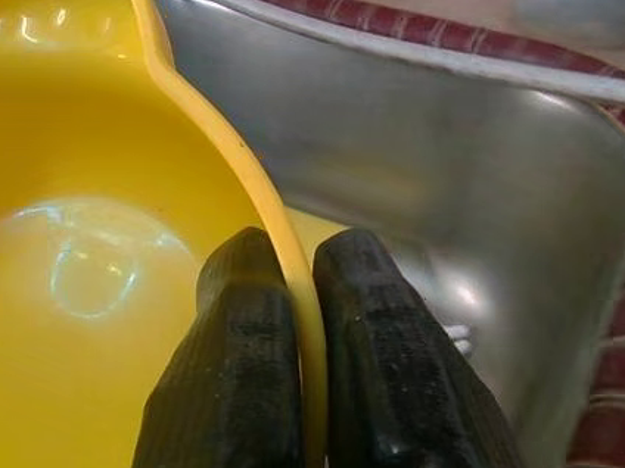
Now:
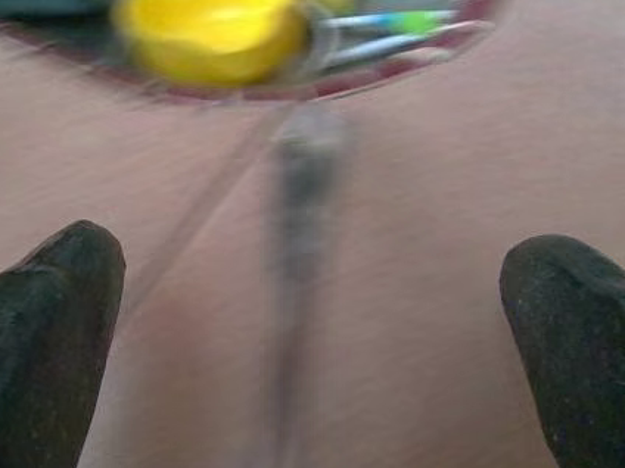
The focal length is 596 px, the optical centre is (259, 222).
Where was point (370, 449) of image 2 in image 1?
out of view
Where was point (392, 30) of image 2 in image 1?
hidden
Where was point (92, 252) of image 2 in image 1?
on the gripper
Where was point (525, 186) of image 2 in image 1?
out of view
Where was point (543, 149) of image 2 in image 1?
out of view
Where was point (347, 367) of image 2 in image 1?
out of view
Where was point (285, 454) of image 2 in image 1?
out of view
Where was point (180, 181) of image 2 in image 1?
out of view
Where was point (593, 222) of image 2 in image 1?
out of view
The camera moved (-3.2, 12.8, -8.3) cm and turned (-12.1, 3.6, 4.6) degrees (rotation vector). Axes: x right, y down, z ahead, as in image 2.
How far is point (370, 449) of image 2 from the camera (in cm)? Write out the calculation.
In image 1: out of view, so can't triangulate
Depth by eye: about 10.6 cm
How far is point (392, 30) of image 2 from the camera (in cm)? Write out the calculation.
In image 1: hidden, so can't triangulate
Depth by eye: about 41.0 cm
